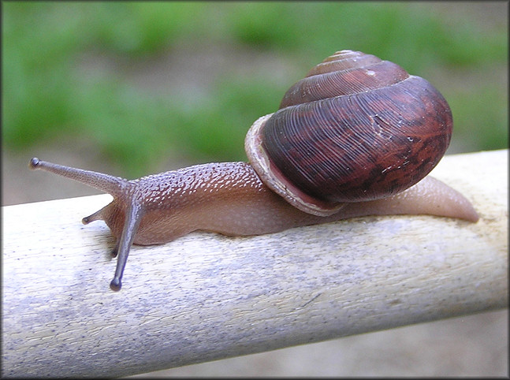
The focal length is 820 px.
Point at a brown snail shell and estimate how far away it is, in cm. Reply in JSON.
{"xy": [351, 134], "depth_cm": 9.4}
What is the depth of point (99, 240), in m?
0.093
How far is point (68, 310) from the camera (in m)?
0.087
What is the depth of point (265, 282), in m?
0.094
